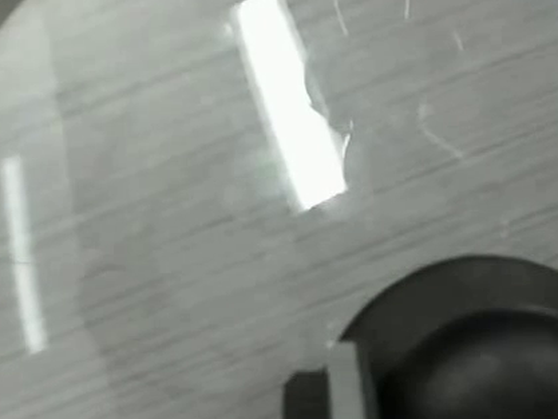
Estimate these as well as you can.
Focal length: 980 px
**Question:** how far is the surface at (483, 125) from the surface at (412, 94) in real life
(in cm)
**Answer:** 1.6 centimetres

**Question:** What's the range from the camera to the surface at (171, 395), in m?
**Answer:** 0.207 metres

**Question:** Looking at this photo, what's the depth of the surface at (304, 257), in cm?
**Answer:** 20.7 centimetres

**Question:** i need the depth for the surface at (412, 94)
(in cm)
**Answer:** 20.7 centimetres

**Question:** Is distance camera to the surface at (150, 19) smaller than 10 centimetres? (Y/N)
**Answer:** N

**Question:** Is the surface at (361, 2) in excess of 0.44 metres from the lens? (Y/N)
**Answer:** N

